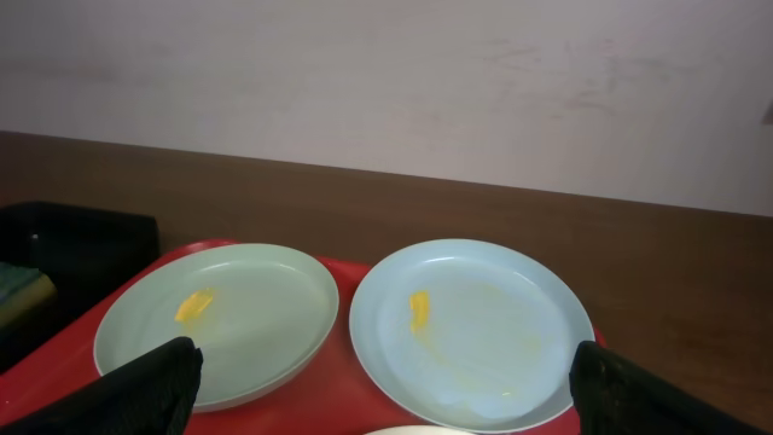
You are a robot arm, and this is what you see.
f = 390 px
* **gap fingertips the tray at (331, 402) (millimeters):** 203
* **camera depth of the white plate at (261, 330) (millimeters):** 328
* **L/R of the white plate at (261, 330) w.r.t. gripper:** left
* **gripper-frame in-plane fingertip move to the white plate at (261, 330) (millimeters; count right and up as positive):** (-103, -153)
